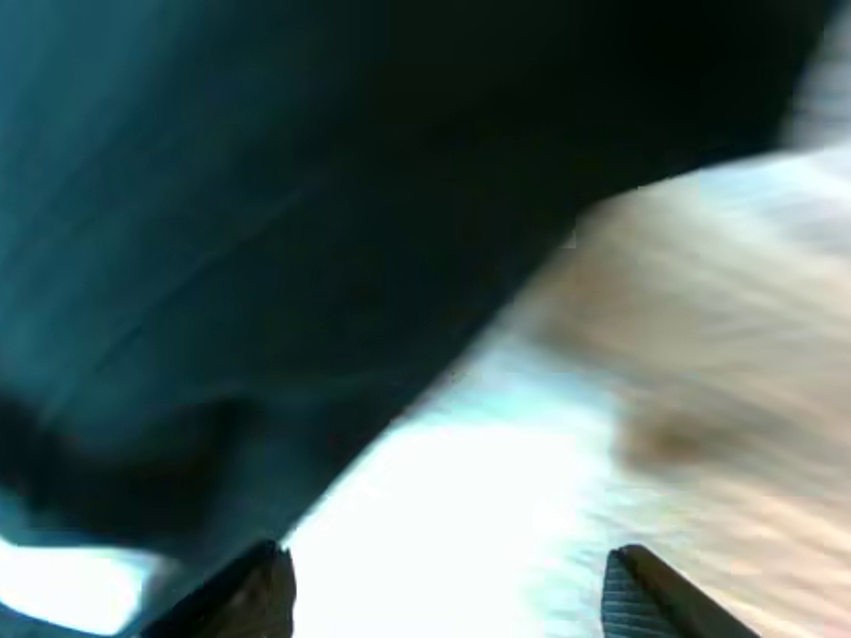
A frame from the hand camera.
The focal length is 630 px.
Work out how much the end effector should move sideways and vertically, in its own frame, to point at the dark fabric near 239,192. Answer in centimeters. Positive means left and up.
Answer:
(3.5, 5.1)
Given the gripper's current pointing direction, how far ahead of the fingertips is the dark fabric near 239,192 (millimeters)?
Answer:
35
